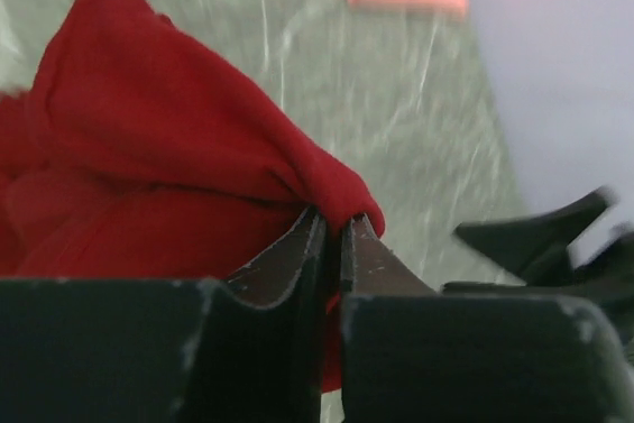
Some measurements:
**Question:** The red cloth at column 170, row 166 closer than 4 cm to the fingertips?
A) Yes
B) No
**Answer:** B) No

